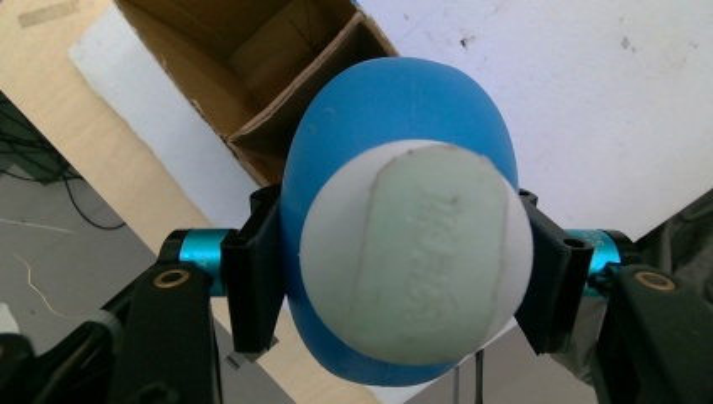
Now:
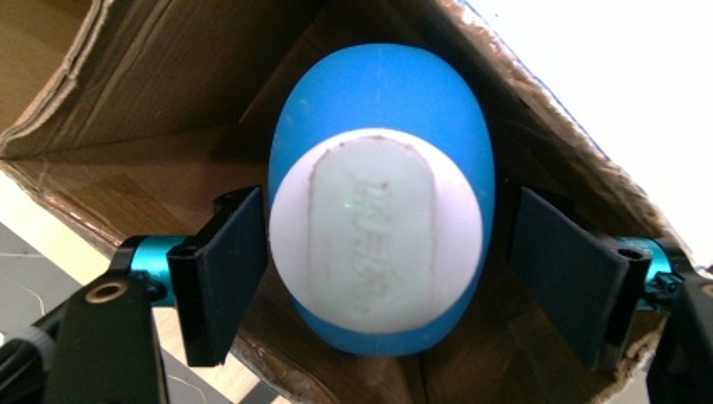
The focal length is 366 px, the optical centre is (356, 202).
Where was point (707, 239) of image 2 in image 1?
hidden
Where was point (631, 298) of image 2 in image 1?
on the gripper
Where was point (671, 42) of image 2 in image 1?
[572, 125]
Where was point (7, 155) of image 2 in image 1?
[233, 141]
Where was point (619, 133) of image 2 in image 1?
[538, 177]
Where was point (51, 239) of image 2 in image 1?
[124, 199]
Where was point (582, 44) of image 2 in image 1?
[519, 117]
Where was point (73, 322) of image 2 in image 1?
on the gripper
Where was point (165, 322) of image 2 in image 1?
hidden
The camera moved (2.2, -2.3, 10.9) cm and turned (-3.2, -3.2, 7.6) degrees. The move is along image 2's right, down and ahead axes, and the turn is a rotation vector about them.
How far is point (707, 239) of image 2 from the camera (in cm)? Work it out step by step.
Match in image 1: hidden, so can't triangulate
Estimated depth ~ 24.4 cm
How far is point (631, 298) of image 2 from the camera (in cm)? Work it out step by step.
Match in image 1: it moves with the camera, so can't triangulate
Estimated depth ~ 6.7 cm
